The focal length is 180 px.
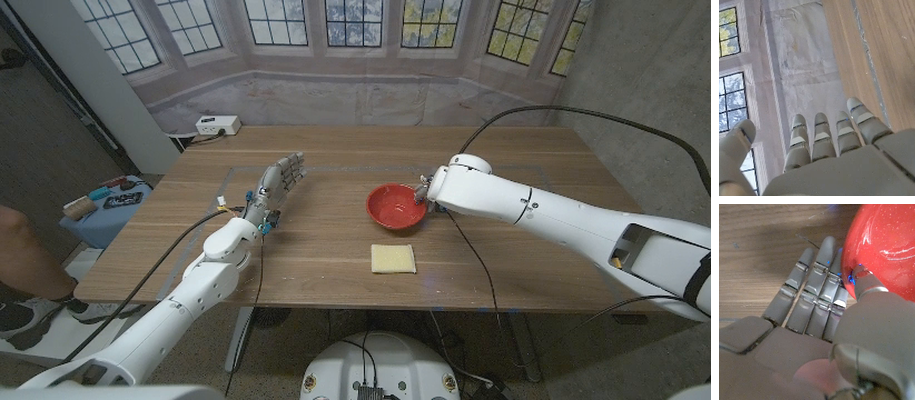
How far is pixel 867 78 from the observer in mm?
330

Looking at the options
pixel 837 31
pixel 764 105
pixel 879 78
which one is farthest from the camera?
pixel 764 105

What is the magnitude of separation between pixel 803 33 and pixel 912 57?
451 millimetres

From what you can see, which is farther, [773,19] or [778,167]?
[773,19]

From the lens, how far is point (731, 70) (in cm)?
56.0

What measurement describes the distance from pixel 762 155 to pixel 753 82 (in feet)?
0.69

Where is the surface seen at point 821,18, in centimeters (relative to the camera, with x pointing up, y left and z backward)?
(23.3, -0.9, -60.7)

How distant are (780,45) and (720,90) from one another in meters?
0.23

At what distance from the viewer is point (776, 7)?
61.4 centimetres

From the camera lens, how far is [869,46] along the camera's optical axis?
11.64 inches

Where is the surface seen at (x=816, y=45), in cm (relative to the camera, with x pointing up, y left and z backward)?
(14.9, 0.6, -58.5)

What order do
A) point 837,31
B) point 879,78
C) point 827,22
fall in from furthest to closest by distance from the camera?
point 827,22
point 837,31
point 879,78

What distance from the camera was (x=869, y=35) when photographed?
11.32 inches

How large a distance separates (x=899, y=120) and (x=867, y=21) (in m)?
0.14

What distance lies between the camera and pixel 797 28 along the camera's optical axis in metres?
0.60

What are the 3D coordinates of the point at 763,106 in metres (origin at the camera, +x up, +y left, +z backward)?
(-0.024, 0.167, -0.533)

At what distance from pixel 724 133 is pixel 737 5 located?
40.8 cm

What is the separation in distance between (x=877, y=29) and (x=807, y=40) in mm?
360

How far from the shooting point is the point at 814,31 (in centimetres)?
59.6

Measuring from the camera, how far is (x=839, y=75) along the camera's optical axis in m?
0.56

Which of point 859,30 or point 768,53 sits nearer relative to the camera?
point 859,30

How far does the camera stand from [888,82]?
25.5 centimetres

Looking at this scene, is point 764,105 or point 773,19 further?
point 773,19
